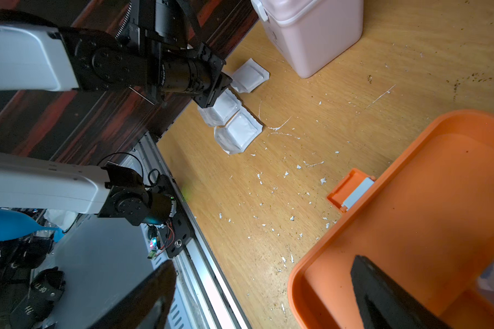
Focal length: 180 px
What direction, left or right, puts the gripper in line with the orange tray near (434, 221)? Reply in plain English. For alignment with the orange tray near (434, 221), the direction of travel is right.
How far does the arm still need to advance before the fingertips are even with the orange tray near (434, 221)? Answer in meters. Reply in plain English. Only counting the approach direction, the orange tray near (434, 221) is forward of the fingertip plane by 0.056 meters.
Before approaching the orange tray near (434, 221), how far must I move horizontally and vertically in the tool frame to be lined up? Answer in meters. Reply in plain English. The sideways and vertical offset from the gripper's axis to the orange tray near (434, 221) is 0.144 meters to the right and 0.021 meters down.
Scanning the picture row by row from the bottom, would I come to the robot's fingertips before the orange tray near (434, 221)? Yes.
